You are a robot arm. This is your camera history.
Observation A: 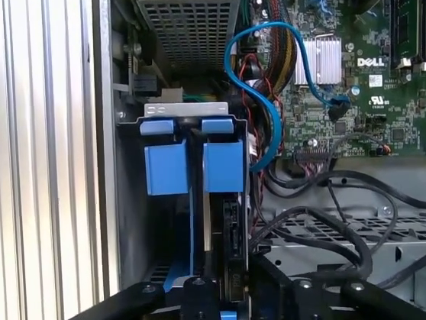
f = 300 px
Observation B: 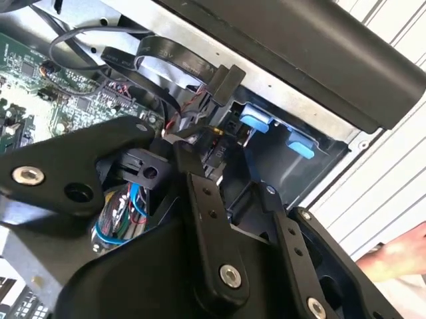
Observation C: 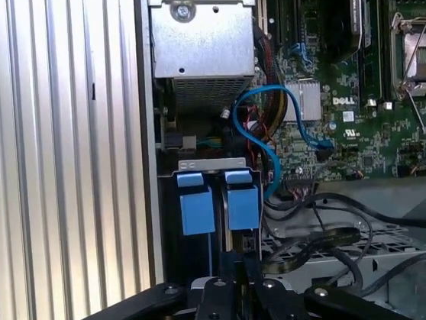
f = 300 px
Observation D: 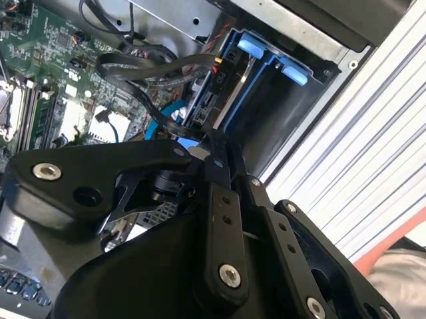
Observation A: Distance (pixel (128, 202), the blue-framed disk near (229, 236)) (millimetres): 62
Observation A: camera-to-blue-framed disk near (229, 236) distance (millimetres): 163
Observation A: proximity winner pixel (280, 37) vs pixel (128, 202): pixel (128, 202)
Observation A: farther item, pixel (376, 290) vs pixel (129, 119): pixel (129, 119)
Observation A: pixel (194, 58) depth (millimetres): 239
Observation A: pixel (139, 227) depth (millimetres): 205
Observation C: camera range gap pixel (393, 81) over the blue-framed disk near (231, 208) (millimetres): 159
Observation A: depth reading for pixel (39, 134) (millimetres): 305
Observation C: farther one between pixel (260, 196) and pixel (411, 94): pixel (411, 94)
